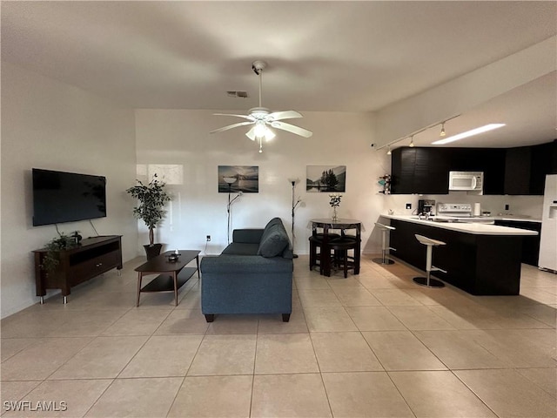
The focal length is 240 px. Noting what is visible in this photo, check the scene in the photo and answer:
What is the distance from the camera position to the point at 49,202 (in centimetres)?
311

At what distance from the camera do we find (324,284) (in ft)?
12.2

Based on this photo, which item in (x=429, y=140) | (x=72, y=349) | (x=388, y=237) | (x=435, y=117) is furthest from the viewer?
(x=388, y=237)

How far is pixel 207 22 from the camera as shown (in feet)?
7.38

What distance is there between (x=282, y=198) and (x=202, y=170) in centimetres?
186

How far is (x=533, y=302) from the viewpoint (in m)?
3.06

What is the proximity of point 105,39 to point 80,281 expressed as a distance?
2954 millimetres

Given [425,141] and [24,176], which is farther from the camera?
[425,141]

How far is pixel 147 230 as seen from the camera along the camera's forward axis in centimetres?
531

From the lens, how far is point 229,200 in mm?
5320

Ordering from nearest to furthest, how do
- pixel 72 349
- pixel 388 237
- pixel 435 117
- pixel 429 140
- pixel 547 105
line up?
1. pixel 72 349
2. pixel 547 105
3. pixel 435 117
4. pixel 429 140
5. pixel 388 237

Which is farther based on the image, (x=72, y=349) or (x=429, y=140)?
(x=429, y=140)

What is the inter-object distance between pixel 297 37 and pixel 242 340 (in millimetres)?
3058

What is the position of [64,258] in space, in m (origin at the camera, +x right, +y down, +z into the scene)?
(-2.66, 0.61, 2.99)

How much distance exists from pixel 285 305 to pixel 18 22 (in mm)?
3737

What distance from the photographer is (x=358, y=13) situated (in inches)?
82.6

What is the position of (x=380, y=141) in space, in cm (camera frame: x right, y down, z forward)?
(214, -141, 503)

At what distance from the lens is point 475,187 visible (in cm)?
505

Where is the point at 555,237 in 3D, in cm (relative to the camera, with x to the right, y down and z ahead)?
(477, 49, 414)

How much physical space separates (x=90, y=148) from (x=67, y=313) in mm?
2536

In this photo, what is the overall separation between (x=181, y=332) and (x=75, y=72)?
3632mm

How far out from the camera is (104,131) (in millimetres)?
4254
